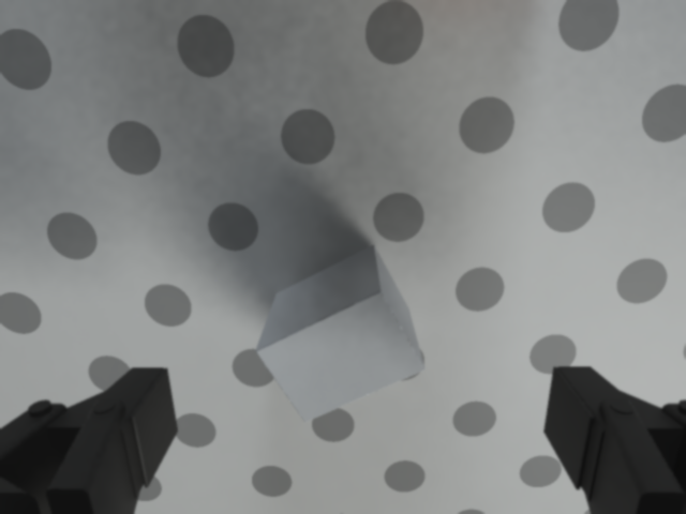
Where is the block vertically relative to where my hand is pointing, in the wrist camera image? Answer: 15 mm up
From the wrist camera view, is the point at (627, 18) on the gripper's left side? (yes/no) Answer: No
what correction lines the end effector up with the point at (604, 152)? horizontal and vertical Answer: 81 mm to the right; 62 mm up
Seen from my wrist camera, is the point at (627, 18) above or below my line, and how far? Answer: 102 mm up
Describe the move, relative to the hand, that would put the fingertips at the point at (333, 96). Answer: 8 mm to the left; 80 mm up; 48 mm forward
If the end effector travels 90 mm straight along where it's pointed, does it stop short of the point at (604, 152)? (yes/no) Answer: No
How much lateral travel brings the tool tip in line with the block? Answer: 5 mm to the left
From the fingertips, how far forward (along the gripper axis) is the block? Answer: 8 mm
